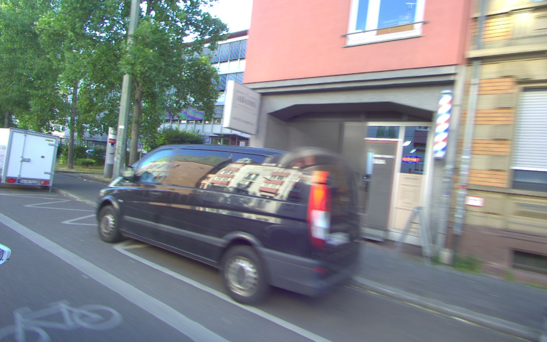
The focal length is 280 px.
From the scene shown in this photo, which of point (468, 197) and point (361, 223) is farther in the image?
point (468, 197)

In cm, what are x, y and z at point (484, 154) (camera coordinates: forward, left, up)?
(586, -438, 49)

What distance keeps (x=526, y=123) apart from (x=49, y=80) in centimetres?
2304

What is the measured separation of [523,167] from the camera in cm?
575

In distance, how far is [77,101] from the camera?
51.5 feet

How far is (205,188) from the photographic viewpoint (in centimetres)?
379

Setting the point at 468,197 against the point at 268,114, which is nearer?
the point at 468,197

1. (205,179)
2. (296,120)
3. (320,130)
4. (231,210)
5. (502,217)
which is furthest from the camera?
(296,120)

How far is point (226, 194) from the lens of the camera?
3.59 meters

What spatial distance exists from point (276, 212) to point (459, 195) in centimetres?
483

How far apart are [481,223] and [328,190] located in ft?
15.5

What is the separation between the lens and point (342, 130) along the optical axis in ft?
27.9

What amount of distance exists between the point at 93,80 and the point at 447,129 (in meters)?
17.4

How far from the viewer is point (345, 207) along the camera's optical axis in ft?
11.2

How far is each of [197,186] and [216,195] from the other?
15.6 inches

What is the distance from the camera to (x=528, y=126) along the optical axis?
5718 millimetres

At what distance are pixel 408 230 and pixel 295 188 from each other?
14.8 ft

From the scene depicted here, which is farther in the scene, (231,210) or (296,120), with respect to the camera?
(296,120)

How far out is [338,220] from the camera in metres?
3.26

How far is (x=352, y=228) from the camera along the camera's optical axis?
369cm

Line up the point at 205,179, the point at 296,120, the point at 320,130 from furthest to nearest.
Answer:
the point at 296,120 > the point at 320,130 > the point at 205,179

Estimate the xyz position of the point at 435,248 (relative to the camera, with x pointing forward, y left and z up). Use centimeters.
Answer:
(636, -364, -152)

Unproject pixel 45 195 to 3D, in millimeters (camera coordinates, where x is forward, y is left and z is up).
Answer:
(9919, 8081, -556)
